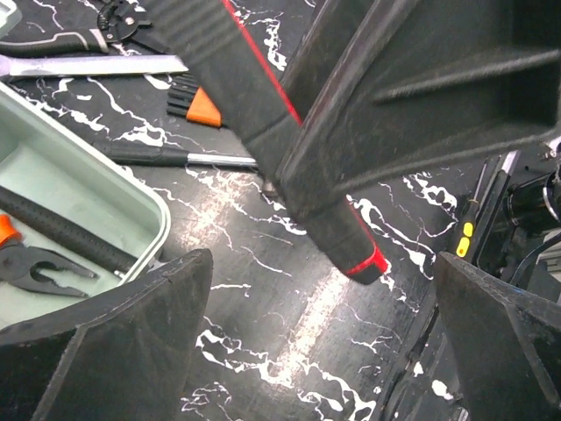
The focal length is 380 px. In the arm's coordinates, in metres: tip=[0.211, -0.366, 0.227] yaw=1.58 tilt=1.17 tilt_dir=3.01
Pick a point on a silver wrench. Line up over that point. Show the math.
Silver wrench: at (10, 69)
Spot straight below the gripper: (321, 259)
Offset right in the image ~ -0.218 m
Offset up in the image ~ 0.182 m
Image right, in the arm's axes = (cos(yaw), sin(yaw)) = (cos(1.58), sin(1.58)) = (-0.009, 1.000)
Image up, in the arm's axes = (-sin(yaw), cos(yaw)) = (-1.000, -0.009)
Move = offset right * image right + offset up * image up = -0.218 * (-0.009, 1.000) + 0.182 * (-1.000, -0.009) = (-0.180, -0.220) m
Target = tip + move = (0.211, -0.366) + (-0.180, -0.220) = (0.031, -0.586) m
Length of the move = sqrt((-0.180)**2 + (-0.220)**2) = 0.284 m
Lined up before the move (within 0.02 m)? 0.284 >= 0.02, so no
